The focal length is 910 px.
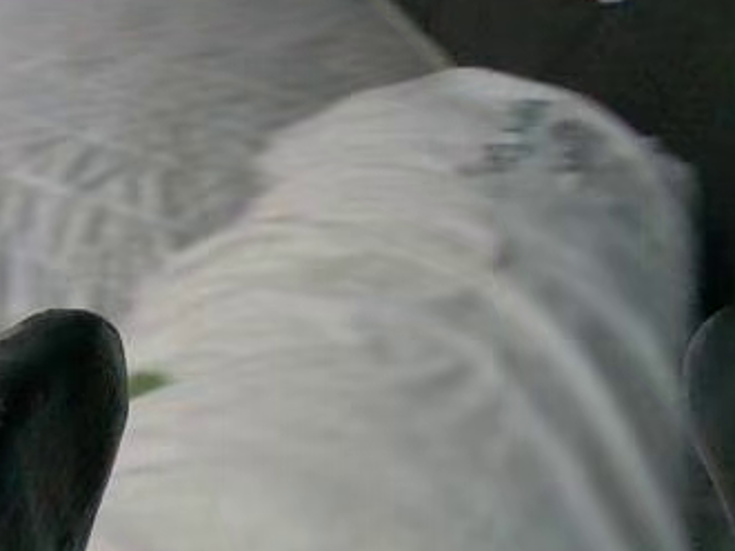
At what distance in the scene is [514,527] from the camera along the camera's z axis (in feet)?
1.082

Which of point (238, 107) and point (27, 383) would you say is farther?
point (238, 107)

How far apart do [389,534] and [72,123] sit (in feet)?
2.280

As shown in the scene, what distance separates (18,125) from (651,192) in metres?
0.618

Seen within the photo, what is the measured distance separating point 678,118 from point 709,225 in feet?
0.269

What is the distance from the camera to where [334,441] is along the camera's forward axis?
348mm

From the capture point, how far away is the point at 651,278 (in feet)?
1.629

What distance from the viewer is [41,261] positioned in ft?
2.323

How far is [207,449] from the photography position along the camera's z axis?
349 millimetres

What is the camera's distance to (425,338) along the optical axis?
0.396m

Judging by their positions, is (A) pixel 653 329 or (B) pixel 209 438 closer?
(B) pixel 209 438

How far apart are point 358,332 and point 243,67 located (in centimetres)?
68.0

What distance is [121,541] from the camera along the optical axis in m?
0.323

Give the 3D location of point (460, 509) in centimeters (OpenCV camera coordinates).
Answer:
(3.4, 8.7, 33.1)

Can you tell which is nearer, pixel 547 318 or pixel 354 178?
pixel 547 318

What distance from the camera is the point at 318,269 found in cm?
43.6

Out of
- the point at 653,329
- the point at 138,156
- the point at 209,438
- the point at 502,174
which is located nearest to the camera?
the point at 209,438

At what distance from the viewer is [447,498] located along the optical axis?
0.334 metres

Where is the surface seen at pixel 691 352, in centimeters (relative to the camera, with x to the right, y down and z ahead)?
(3.8, 0.9, 10.7)

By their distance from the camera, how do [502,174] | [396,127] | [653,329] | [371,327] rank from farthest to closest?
[396,127] > [502,174] > [653,329] > [371,327]

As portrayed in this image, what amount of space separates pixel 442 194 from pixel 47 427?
423mm

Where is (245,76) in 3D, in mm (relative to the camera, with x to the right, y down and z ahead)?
(-134, -216, 996)

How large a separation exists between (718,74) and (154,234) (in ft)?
1.456
